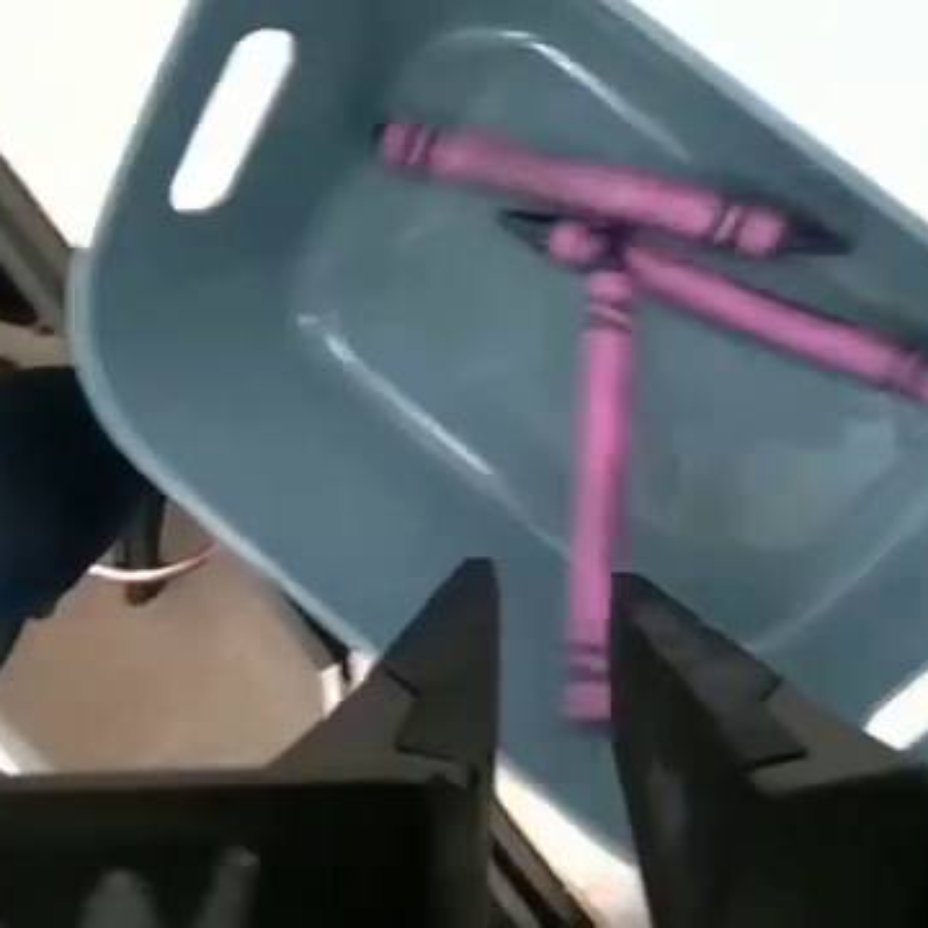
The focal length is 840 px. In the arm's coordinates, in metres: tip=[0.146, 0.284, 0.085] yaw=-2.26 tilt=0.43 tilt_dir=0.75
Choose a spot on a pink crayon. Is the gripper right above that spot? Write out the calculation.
Pink crayon: at (596, 478)
Spot straight below the gripper: (659, 472)
Gap right in the picture ≈ -0.009 m
Gap up in the picture ≈ 0.002 m
Picture right, in the arm's axes = (cos(yaw), sin(yaw)) = (cos(-2.26), sin(-2.26)) = (-0.636, -0.772)
Picture up, in the arm's axes = (-sin(yaw), cos(yaw)) = (0.772, -0.636)
Move = gap right · picture right + gap up · picture up = -0.009 · (-0.636, -0.772) + 0.002 · (0.772, -0.636) = (0.007, 0.006) m
New position = tip + move = (0.146, 0.284) + (0.007, 0.006) = (0.153, 0.290) m
Distance to move = √(0.007² + 0.006²) = 0.009 m
Lined up (within 0.02 m)? 0.009 < 0.02, so yes
